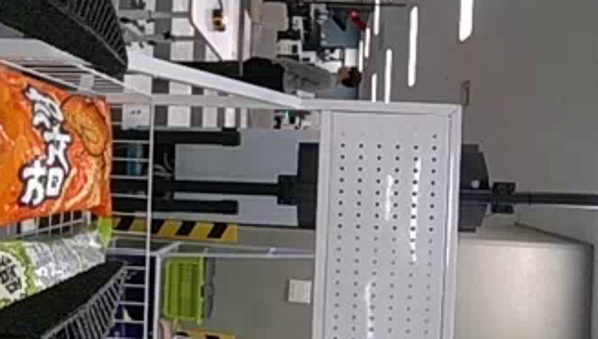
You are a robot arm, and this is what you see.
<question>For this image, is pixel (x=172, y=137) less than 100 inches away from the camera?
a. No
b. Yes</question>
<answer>b. Yes</answer>
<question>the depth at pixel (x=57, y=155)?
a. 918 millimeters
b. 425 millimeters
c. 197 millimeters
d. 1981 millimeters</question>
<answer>b. 425 millimeters</answer>
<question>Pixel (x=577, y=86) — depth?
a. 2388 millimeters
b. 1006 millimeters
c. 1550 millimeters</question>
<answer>a. 2388 millimeters</answer>
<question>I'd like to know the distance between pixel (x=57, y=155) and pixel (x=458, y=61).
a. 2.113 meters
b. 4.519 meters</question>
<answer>b. 4.519 meters</answer>
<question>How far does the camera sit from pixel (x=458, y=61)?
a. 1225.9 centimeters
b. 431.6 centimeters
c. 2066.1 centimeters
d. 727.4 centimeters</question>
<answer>b. 431.6 centimeters</answer>
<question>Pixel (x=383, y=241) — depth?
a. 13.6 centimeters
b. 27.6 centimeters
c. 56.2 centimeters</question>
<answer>c. 56.2 centimeters</answer>
